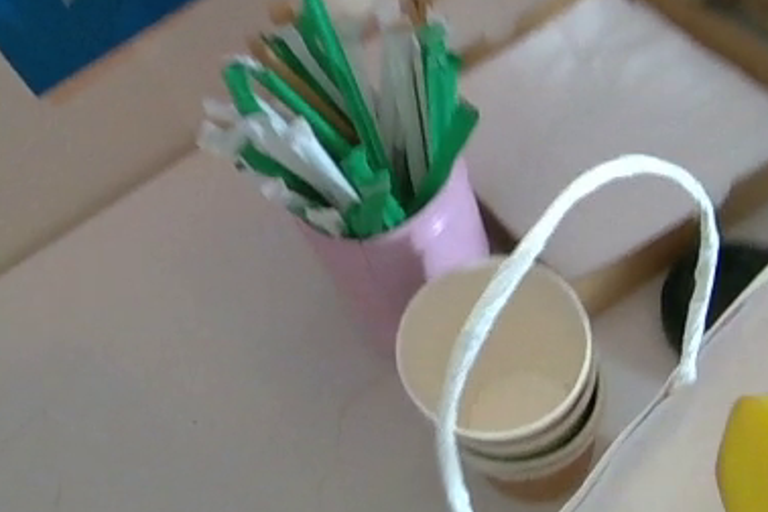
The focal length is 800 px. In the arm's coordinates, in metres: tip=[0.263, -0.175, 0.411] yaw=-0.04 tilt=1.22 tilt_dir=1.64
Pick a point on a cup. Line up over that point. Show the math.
Cup: pixel (376, 271)
Spot straight below the gripper: below the picture
Error right in the picture ≈ -0.051 m
Error up in the picture ≈ 0.208 m
Picture right, in the arm's axes = (cos(yaw), sin(yaw)) = (cos(-0.04), sin(-0.04)) = (0.999, -0.040)
Picture up, in the arm's axes = (-sin(yaw), cos(yaw)) = (0.040, 0.999)
Move = error right * picture right + error up * picture up = -0.051 * (0.999, -0.040) + 0.208 * (0.040, 0.999) = (-0.043, 0.210) m
Goal = tip + move = (0.263, -0.175) + (-0.043, 0.210) = (0.220, 0.035) m
Distance to move = sqrt((-0.043)^2 + 0.210^2) = 0.214 m
Lined up before the move (within 0.02 m)? 0.214 >= 0.02, so no
